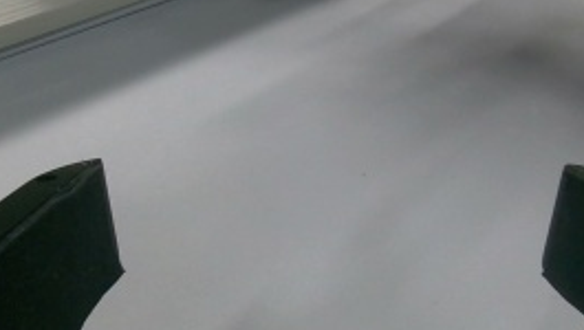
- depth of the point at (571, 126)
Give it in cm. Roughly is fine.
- about 22 cm
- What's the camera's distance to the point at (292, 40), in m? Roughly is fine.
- about 0.24 m
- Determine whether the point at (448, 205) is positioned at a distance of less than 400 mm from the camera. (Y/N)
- Y
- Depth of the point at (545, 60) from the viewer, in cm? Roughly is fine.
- about 25 cm
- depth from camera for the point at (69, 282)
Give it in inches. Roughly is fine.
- about 3 in
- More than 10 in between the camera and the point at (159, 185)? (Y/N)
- N
